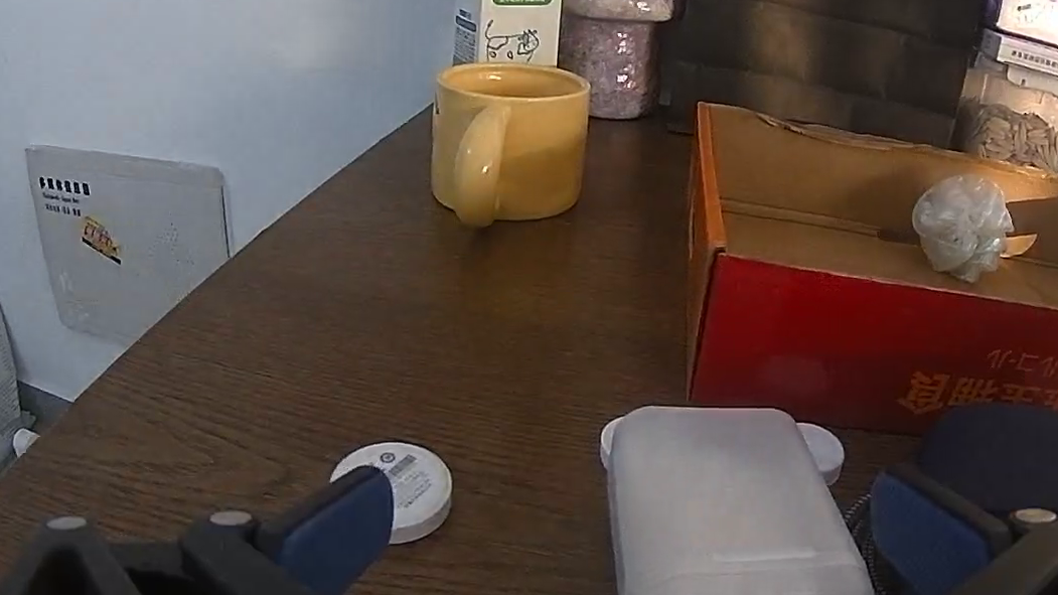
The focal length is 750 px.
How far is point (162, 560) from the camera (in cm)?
7.8
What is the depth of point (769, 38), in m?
0.618
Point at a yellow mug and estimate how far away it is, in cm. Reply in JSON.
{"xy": [506, 126], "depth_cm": 39.8}
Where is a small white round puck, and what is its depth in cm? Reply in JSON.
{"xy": [423, 485], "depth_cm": 23.4}
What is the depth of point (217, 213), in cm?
88.5
